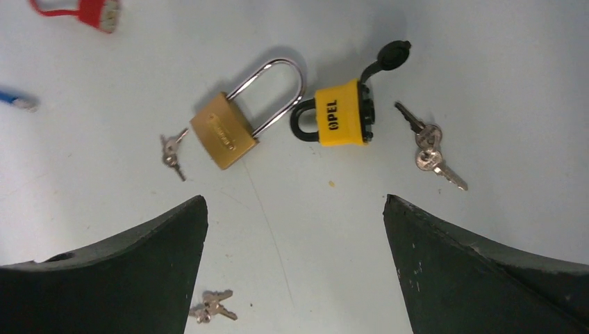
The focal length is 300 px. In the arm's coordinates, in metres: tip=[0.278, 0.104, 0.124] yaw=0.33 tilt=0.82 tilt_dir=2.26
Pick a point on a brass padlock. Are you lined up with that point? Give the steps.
Brass padlock: pixel (221, 132)
Going straight down, the gripper lands at: (343, 172)
Gap right in the image ≈ -0.105 m
Gap up in the image ≈ 0.033 m
Image right, in the arm's axes = (cos(yaw), sin(yaw)) = (cos(0.33), sin(0.33)) = (0.946, 0.324)
Image up, in the arm's axes = (-sin(yaw), cos(yaw)) = (-0.324, 0.946)
Move = gap right × image right + gap up × image up = -0.105 × (0.946, 0.324) + 0.033 × (-0.324, 0.946) = (-0.110, -0.003) m
Target = tip + move = (0.278, 0.104) + (-0.110, -0.003) = (0.168, 0.101) m
Distance to move = √((-0.110)² + (-0.003)²) = 0.110 m
Lined up (within 0.02 m)? 0.110 ≥ 0.02, so no
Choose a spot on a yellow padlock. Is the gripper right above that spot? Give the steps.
Yellow padlock: pixel (340, 115)
Going straight down, the gripper lands at: (343, 172)
Gap right in the image ≈ 0.003 m
Gap up in the image ≈ 0.046 m
Image right, in the arm's axes = (cos(yaw), sin(yaw)) = (cos(0.33), sin(0.33)) = (0.946, 0.324)
Image up, in the arm's axes = (-sin(yaw), cos(yaw)) = (-0.324, 0.946)
Move = gap right × image right + gap up × image up = 0.003 × (0.946, 0.324) + 0.046 × (-0.324, 0.946) = (-0.012, 0.044) m
Target = tip + move = (0.278, 0.104) + (-0.012, 0.044) = (0.266, 0.148) m
Distance to move = √((-0.012)² + 0.044²) = 0.046 m
Lined up (within 0.02 m)? 0.046 ≥ 0.02, so no
